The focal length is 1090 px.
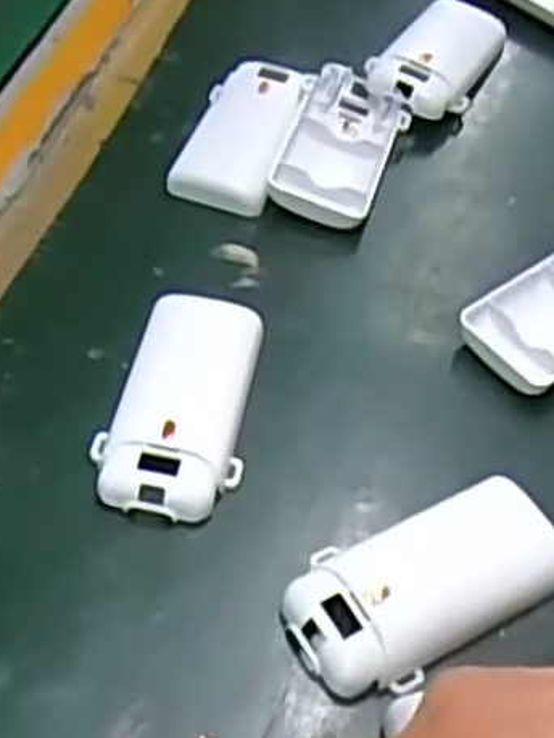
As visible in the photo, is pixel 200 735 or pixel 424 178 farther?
pixel 424 178

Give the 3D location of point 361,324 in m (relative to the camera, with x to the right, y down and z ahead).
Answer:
(0.034, -0.018, 0.439)

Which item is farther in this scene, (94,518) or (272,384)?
(272,384)

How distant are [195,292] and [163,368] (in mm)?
40

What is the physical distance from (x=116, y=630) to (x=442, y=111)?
293 millimetres

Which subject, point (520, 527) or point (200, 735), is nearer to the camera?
point (200, 735)

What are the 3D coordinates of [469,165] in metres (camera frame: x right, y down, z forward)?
(0.090, -0.095, 0.508)

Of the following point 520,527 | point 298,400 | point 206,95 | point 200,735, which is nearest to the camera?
point 200,735

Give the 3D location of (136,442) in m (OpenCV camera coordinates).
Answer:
(-0.049, 0.025, 0.375)

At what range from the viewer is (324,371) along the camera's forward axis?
0.421 meters

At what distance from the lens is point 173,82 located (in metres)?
0.534

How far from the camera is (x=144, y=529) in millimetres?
372

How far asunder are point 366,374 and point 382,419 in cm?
2.2

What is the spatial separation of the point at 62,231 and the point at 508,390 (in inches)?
7.69

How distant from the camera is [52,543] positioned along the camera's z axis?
0.367 meters

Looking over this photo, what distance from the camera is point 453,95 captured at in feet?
1.698

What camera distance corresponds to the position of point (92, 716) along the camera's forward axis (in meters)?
0.330

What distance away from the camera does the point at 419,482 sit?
1.271ft

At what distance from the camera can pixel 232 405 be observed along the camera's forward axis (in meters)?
0.394

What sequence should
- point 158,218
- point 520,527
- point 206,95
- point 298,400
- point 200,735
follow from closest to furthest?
point 200,735
point 520,527
point 298,400
point 158,218
point 206,95

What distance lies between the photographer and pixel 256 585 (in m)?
0.361

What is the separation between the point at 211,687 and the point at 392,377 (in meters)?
0.142

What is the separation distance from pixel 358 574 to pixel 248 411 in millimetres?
80
